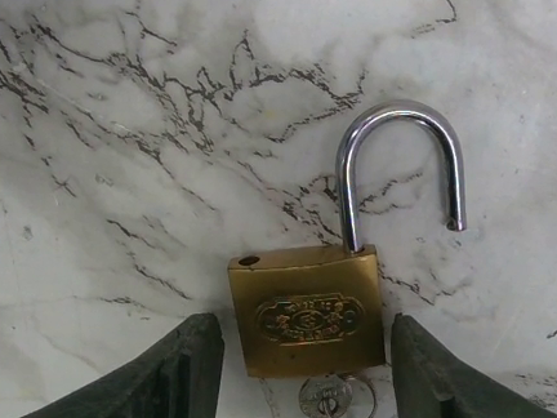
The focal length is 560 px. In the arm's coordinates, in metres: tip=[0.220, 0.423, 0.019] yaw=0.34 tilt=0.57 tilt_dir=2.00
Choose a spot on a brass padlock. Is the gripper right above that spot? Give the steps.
Brass padlock: pixel (306, 312)
Where the gripper would land: (304, 328)
Offset right in the image ≈ 0.001 m
Offset up in the image ≈ 0.008 m
Image right, in the arm's axes = (cos(yaw), sin(yaw)) = (cos(0.34), sin(0.34)) = (0.943, 0.333)
Image up, in the arm's axes = (-sin(yaw), cos(yaw)) = (-0.333, 0.943)
Move = offset right × image right + offset up × image up = 0.001 × (0.943, 0.333) + 0.008 × (-0.333, 0.943) = (-0.002, 0.008) m
New position = tip + move = (0.220, 0.423) + (-0.002, 0.008) = (0.218, 0.431) m
Distance to move = √((-0.002)² + 0.008²) = 0.008 m
Lined up (within 0.02 m)? 0.008 < 0.02, so yes
